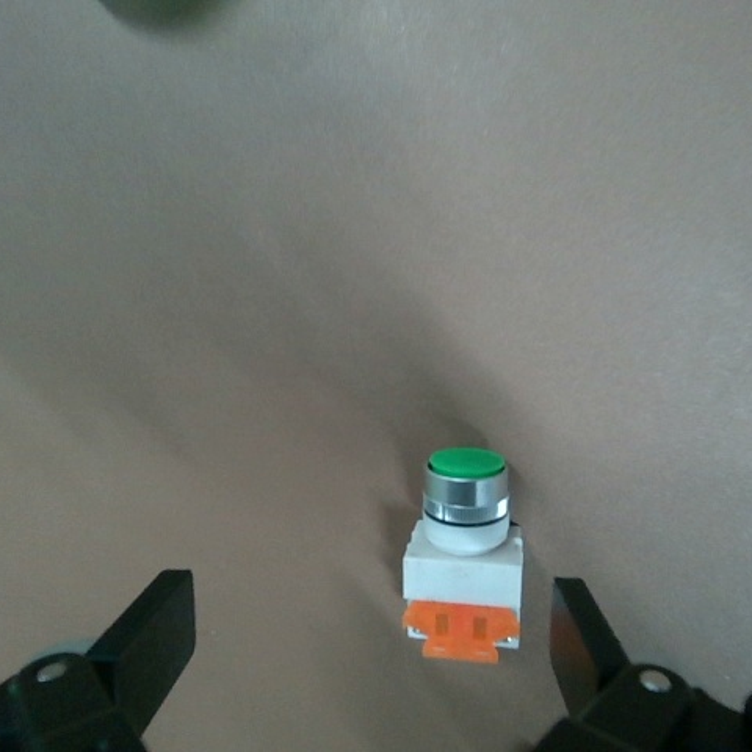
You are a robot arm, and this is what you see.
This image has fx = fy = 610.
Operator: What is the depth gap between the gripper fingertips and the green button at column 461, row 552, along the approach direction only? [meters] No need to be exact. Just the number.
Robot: 0.02
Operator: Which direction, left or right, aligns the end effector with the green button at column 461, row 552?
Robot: right
